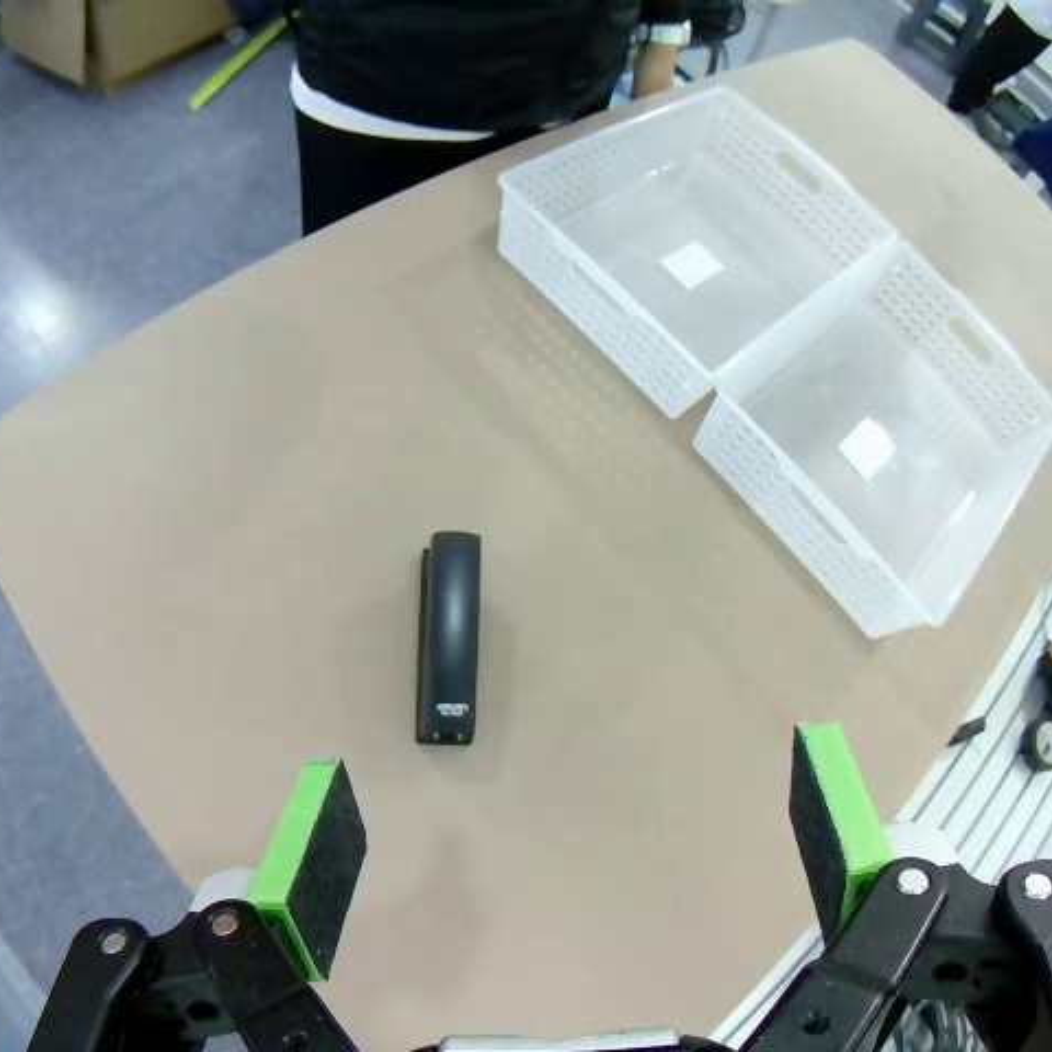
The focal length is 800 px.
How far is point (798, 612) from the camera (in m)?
0.521
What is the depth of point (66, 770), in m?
1.198
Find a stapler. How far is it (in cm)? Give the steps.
Position in the image: (450, 641)
Edge pixels: (445, 744), (452, 532)
Size in the image = √((452 − 445)² + (744 − 532)²) = 212 px
Actual size ≈ 11.6 cm
Distance = focal length × actual size / size in the image = 800 × 11.6 / 212 = 43.8 cm
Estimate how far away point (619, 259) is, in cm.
61.4
